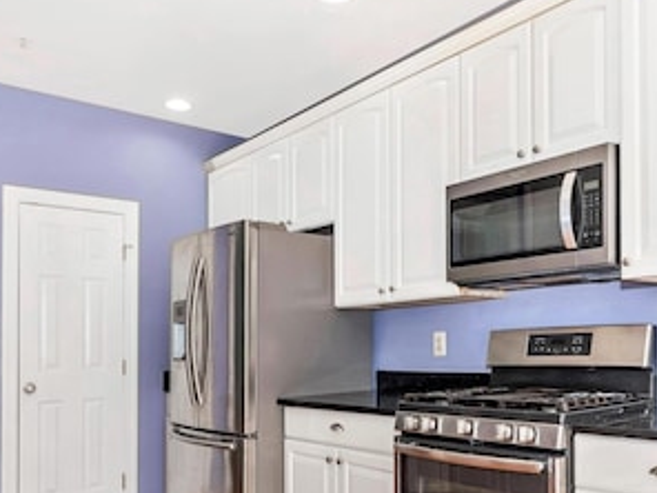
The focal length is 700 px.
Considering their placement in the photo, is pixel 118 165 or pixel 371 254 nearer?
pixel 371 254

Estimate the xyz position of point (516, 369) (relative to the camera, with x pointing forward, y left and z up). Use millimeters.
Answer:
(2946, -824, -542)

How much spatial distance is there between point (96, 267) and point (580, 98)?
10.4 feet

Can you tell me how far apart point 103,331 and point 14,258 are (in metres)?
0.65

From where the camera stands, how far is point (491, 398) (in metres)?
2.47

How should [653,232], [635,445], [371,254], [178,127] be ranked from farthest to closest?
[178,127]
[371,254]
[653,232]
[635,445]

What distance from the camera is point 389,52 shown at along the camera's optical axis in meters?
3.83

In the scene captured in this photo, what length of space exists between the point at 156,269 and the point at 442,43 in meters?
2.52

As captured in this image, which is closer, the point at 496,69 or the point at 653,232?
the point at 653,232

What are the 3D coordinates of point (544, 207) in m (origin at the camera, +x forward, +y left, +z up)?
(2.54, -0.80, 0.13)

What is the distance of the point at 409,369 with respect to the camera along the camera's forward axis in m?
3.63

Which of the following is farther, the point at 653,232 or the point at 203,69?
the point at 203,69

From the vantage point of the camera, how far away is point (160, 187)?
4.88m

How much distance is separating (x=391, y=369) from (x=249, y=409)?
2.70ft

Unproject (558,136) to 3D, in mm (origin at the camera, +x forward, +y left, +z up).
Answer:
(2595, -853, 393)

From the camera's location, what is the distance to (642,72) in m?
2.32

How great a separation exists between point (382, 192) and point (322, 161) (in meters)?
0.56

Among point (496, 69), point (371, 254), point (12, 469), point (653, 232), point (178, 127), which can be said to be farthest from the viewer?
point (178, 127)

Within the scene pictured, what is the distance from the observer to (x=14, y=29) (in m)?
3.72

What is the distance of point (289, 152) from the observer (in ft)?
13.6

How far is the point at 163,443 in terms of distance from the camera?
4.60 m

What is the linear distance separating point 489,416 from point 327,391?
1.50 meters

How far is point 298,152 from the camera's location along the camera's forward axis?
13.3 ft
